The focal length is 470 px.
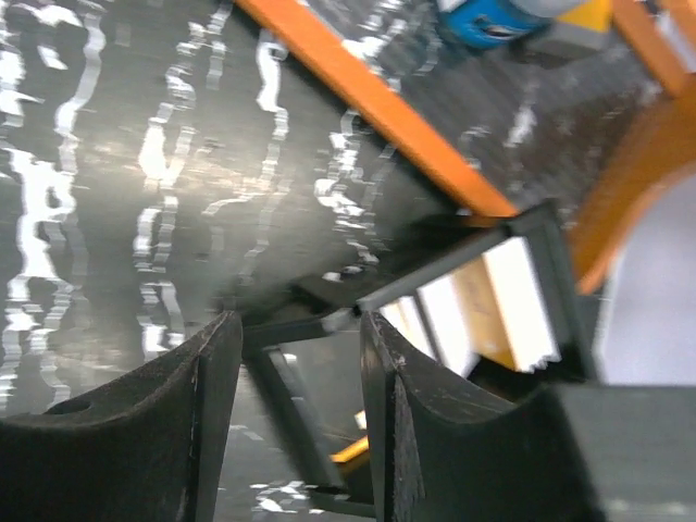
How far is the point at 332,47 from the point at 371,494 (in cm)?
24.7

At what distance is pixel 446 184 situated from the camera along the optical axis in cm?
29.2

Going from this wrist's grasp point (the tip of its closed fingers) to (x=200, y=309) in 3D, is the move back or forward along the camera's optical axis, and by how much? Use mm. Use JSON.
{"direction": "forward", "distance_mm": 115}

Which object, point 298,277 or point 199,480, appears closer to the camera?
point 199,480

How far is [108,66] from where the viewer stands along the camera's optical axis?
0.761 ft

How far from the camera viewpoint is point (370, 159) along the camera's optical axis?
0.958ft

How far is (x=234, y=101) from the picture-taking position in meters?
0.26

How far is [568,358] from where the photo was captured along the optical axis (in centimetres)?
28.9

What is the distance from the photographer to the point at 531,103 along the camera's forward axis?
33.1cm

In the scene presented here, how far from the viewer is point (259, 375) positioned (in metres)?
0.26

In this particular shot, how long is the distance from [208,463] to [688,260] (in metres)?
0.40

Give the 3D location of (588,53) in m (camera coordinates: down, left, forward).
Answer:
(-0.132, -0.153, 0.308)

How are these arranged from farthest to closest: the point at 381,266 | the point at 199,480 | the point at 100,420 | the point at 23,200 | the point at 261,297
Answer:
the point at 381,266 > the point at 261,297 > the point at 23,200 > the point at 199,480 > the point at 100,420

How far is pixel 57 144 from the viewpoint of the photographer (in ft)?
0.74

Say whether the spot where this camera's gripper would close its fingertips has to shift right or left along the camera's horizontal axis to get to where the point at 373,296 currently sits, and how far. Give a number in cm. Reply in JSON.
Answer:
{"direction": "right", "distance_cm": 2.8}

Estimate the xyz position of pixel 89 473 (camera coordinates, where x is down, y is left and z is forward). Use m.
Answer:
(0.023, 0.029, 0.050)

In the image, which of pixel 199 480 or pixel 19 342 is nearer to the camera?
pixel 199 480

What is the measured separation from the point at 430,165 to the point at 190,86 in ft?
0.47

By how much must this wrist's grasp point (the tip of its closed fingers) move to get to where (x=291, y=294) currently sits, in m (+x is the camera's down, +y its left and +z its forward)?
(0.001, 0.018, 0.134)

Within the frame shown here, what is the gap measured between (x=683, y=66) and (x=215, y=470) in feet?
1.44

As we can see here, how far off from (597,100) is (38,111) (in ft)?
1.19

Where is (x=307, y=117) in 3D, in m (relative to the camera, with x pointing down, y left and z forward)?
(-0.083, 0.024, 0.274)

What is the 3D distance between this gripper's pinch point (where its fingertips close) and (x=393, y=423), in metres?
0.07

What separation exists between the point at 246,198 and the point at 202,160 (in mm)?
31

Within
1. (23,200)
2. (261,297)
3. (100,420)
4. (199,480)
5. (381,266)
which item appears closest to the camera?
(100,420)

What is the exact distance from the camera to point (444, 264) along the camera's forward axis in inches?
9.14

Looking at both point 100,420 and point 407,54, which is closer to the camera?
point 100,420
